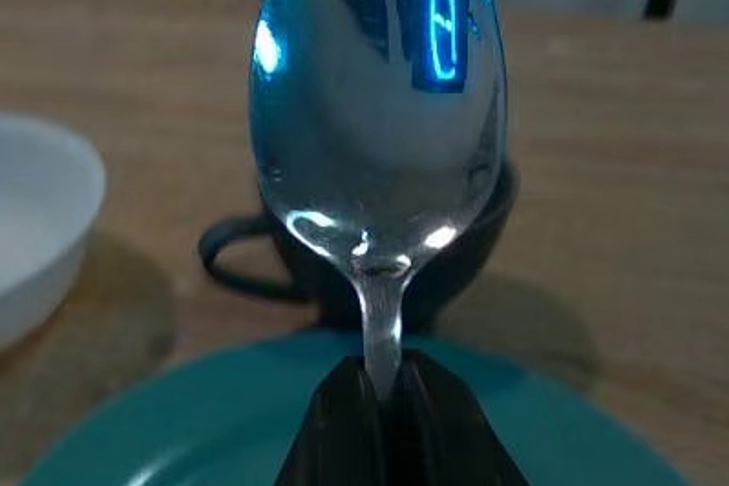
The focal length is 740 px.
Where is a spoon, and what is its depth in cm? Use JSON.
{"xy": [377, 70], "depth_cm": 12.0}
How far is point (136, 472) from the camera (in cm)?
21.9
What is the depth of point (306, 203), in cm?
13.0
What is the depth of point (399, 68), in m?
0.120
